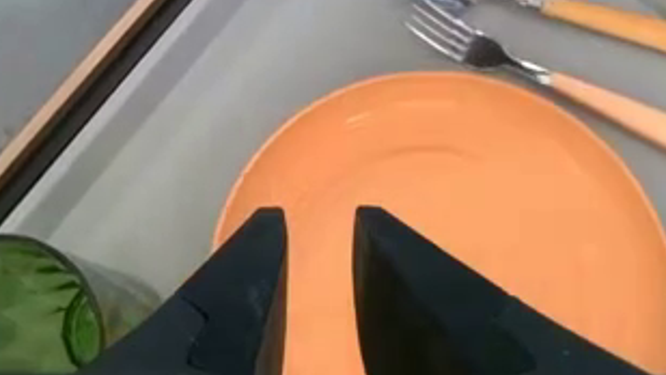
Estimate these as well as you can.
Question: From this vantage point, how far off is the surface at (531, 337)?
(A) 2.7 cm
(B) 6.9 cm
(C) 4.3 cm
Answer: B

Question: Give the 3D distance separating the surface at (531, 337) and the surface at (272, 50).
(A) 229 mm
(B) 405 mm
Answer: B

